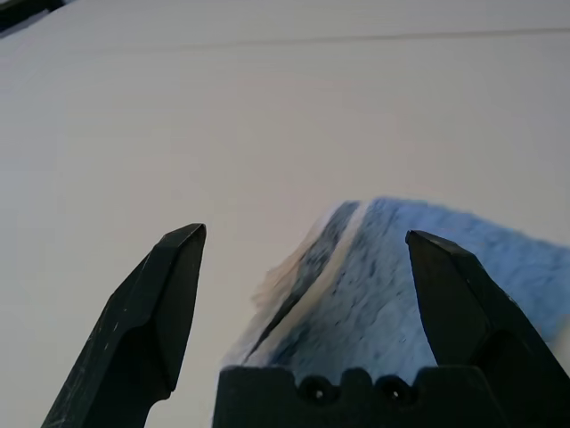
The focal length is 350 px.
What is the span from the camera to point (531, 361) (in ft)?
0.228

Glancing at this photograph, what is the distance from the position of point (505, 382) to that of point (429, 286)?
3.5cm

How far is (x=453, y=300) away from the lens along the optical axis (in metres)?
0.093

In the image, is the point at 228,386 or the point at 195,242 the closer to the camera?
the point at 228,386

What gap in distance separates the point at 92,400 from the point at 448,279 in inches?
3.46

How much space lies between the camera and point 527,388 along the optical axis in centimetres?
7.0

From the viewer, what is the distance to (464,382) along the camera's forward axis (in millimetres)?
61

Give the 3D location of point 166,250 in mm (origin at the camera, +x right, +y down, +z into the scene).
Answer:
(-30, 10, 92)

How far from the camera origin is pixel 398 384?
6.2 centimetres

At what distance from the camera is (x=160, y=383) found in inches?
3.24

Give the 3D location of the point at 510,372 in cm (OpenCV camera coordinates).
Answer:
(4.9, 3.4, 7.4)

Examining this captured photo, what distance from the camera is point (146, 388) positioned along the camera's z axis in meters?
0.076

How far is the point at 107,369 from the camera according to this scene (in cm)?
6.2

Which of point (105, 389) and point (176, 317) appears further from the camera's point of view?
point (176, 317)

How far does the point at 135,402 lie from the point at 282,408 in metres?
0.034

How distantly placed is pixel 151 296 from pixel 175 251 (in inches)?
0.66
